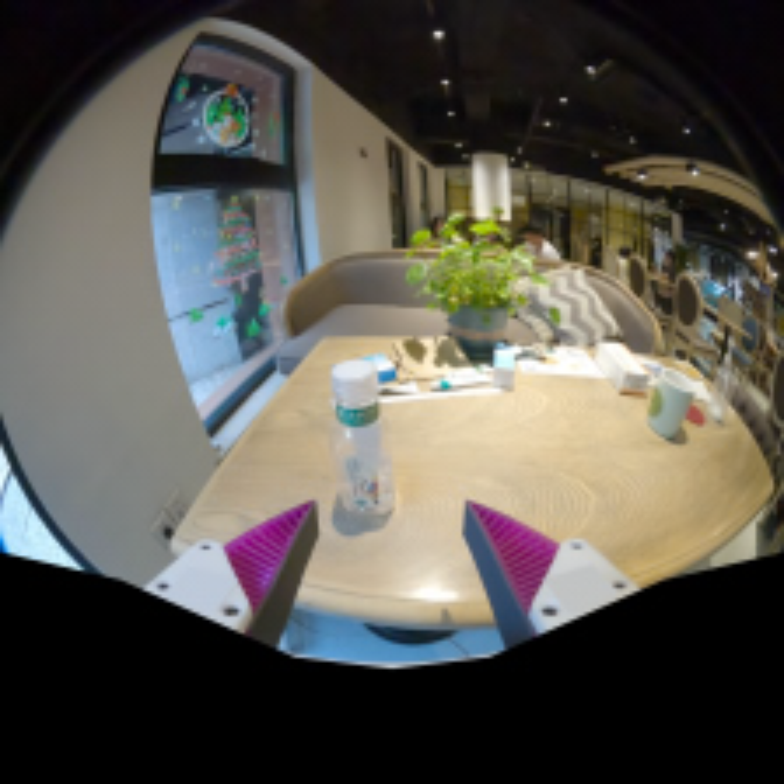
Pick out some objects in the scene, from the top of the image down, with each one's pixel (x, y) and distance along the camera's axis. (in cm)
1. white pendant lamp: [491, 190]; 416.7 cm
2. green potted plant: [477, 274]; 54.2 cm
3. grey sofa: [351, 295]; 165.3 cm
4. zigzag patterned pillow: [586, 320]; 118.9 cm
5. small white box: [502, 358]; 54.0 cm
6. small white box: [617, 362]; 49.9 cm
7. clear plastic bottle: [362, 463]; 28.3 cm

